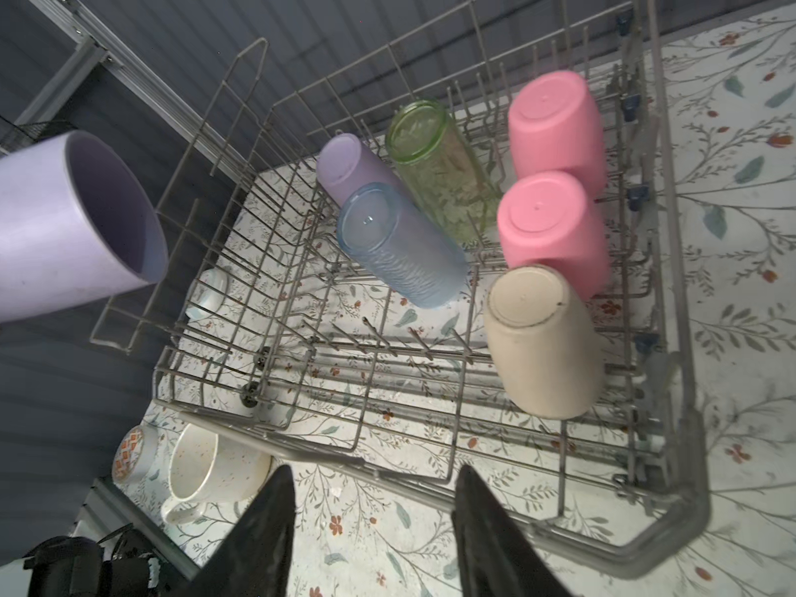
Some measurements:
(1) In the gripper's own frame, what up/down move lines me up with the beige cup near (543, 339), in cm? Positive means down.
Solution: 3
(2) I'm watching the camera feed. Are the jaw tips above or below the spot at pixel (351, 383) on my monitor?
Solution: Below
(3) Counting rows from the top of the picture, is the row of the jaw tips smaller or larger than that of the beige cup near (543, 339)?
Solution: Larger
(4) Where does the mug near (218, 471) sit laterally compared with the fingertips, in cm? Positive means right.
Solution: -18
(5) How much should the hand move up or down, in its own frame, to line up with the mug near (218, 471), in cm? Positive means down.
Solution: 26
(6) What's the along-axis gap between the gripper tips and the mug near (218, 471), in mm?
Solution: 195
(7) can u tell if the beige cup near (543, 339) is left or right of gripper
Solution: right
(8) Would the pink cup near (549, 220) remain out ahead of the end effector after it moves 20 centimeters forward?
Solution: No
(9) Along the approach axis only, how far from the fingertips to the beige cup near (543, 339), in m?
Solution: 0.10
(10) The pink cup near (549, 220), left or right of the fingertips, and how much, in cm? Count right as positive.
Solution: 12
